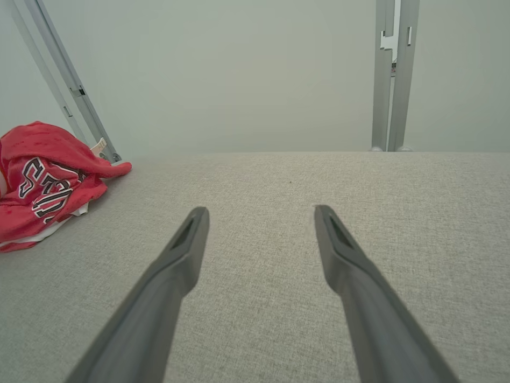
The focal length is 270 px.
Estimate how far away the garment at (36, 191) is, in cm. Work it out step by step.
Actual size ≈ 14.5 cm
Edges: (6, 133), (56, 230)
Apparent size = √((56 - 6)² + (230 - 133)²) = 109 px
Depth = focal length · actual size / apparent size = 270 · 14.5 / 109 = 35.9 cm
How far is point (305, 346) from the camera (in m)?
0.181
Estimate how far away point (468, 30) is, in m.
0.493
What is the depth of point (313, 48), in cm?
61.1
